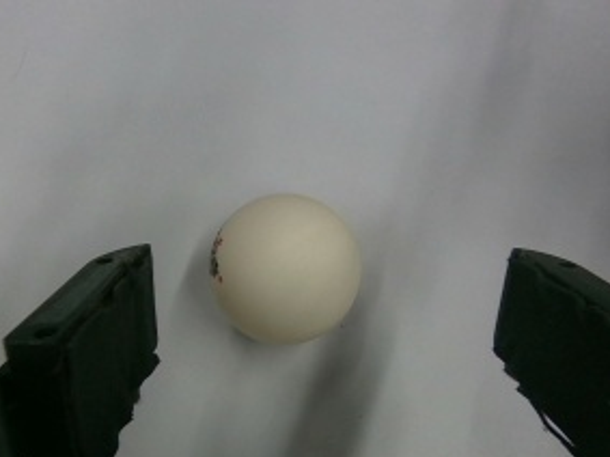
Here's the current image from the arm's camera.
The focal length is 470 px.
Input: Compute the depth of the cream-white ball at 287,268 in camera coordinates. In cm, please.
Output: 10.8 cm
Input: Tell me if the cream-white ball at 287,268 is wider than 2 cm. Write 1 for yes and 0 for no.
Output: 1
